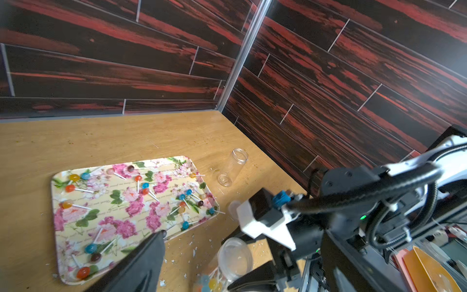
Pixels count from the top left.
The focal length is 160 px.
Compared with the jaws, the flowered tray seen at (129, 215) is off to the left.
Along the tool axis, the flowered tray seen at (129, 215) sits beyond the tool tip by 18 cm.
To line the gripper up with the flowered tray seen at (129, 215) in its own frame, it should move 23 cm left and 18 cm down.
